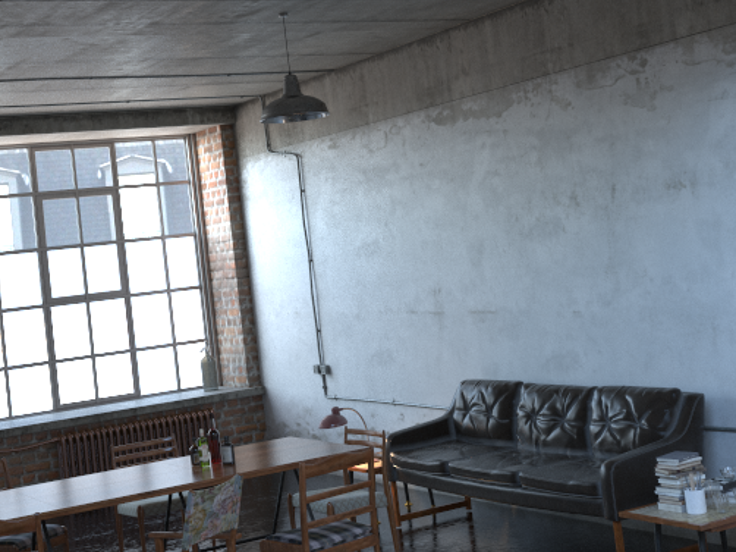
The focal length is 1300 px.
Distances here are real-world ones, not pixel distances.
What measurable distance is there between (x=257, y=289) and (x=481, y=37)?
4787 mm

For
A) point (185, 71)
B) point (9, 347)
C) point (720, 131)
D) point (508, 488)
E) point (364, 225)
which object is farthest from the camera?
point (9, 347)

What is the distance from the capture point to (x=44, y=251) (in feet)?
45.2

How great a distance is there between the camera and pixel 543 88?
32.0ft

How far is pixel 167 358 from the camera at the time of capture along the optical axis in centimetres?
1450

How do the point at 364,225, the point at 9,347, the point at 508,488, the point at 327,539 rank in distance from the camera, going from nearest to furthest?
the point at 327,539, the point at 508,488, the point at 364,225, the point at 9,347

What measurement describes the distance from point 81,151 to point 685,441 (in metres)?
7.95

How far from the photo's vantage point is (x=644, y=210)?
903 cm

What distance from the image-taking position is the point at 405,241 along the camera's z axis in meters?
11.5

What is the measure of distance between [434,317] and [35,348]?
4768 mm

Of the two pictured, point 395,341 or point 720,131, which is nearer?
point 720,131

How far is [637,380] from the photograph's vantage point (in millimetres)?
9296

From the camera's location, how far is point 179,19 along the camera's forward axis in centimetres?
887

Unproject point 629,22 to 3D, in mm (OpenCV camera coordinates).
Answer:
(1787, -1732, 8917)

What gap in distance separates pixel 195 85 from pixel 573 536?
5499 mm

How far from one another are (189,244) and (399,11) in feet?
19.1

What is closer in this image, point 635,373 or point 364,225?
point 635,373

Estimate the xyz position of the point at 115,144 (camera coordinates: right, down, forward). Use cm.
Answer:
(-281, -146, 1426)

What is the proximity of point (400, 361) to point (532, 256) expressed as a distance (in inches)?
86.1

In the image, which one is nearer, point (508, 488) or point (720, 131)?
point (720, 131)

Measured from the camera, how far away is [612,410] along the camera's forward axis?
8.98 m

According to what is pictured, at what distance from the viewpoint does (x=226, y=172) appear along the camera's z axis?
46.3 ft

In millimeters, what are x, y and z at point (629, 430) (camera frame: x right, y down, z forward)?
(1709, 1004, 8795)
